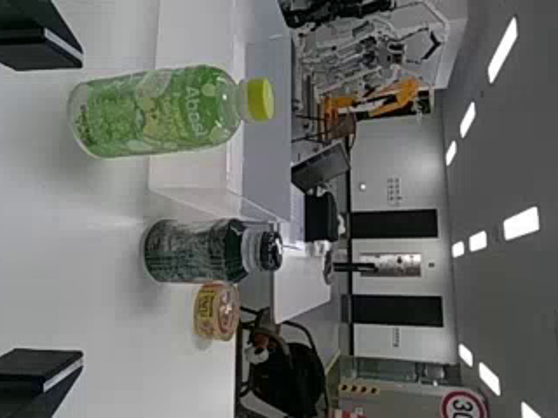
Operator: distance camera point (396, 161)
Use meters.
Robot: about 7.927 m
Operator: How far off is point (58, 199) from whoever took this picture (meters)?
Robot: about 0.275 m
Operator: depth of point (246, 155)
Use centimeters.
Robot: about 64.7 cm
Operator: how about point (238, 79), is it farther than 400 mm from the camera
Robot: yes
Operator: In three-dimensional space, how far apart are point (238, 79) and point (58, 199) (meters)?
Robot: about 0.446 m
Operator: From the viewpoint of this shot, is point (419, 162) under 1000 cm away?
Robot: yes
